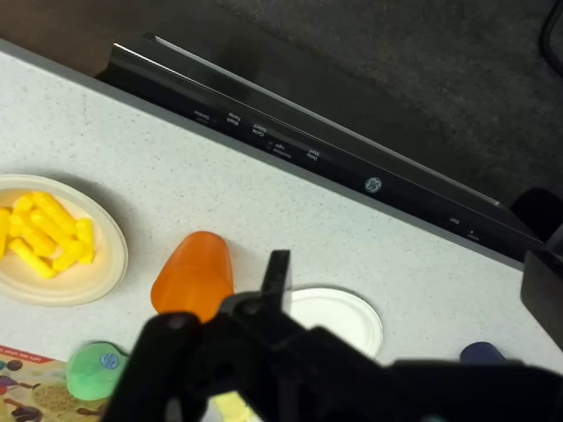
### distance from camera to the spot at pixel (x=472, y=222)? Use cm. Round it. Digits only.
55

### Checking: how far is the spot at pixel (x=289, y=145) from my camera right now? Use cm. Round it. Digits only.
49

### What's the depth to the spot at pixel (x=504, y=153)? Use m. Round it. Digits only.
1.28

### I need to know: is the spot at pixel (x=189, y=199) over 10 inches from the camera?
Yes

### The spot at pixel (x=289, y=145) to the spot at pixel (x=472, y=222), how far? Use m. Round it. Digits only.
0.27

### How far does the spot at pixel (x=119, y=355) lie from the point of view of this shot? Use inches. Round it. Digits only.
22

